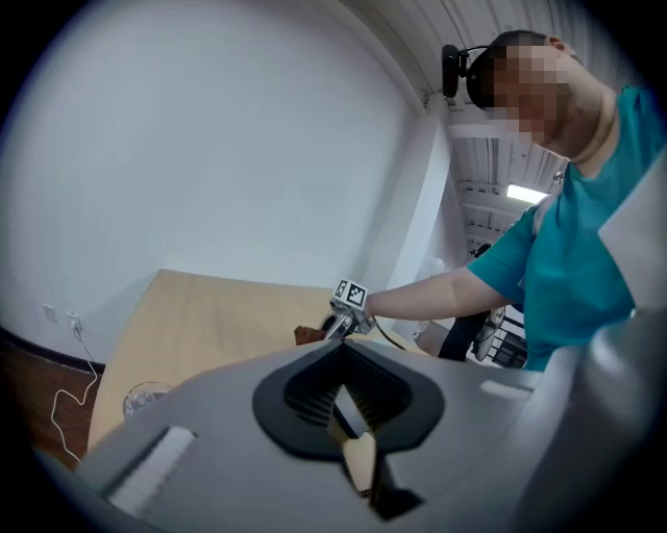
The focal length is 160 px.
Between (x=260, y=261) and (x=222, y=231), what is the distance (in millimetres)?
235

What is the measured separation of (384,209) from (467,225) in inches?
160.02

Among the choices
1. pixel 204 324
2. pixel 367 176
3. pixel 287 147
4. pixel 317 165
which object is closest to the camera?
pixel 204 324

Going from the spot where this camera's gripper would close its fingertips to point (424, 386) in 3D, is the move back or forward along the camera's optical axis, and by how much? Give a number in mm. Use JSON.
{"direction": "back", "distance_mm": 55}

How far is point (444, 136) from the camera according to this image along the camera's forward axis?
109.8 centimetres

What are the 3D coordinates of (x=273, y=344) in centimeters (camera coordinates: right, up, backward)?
(-18.6, -23.5, -41.5)

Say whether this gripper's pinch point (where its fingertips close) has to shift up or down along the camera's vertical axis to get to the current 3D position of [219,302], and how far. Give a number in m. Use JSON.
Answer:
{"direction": "down", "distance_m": 0.085}

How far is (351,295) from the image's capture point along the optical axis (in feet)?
1.351

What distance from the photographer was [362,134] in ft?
2.831

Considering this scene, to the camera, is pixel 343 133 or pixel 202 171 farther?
pixel 343 133

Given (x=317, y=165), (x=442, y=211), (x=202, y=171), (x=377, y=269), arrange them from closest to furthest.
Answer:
(x=202, y=171) → (x=317, y=165) → (x=377, y=269) → (x=442, y=211)

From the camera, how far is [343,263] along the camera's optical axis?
1.137 meters

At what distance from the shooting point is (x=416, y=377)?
0.196 feet

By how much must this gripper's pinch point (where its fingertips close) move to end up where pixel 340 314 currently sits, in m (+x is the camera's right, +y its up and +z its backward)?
(0.001, -0.085, -0.308)

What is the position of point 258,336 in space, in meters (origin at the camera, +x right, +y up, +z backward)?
(-0.233, -0.217, -0.418)

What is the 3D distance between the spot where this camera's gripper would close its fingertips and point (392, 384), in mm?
52

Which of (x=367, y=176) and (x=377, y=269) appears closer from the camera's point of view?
(x=367, y=176)

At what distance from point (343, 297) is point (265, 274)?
562 mm

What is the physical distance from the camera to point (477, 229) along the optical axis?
3458 millimetres

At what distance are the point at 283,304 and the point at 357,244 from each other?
71.5 centimetres

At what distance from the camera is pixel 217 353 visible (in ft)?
0.971

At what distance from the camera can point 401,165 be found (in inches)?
46.92

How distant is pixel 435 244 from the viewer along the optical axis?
2.245 metres

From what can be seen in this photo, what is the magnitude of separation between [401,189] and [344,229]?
0.634m

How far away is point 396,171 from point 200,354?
62.22 inches

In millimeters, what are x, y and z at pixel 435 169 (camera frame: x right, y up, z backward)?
(857, 835, -1121)

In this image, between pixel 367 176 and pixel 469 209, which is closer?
pixel 367 176
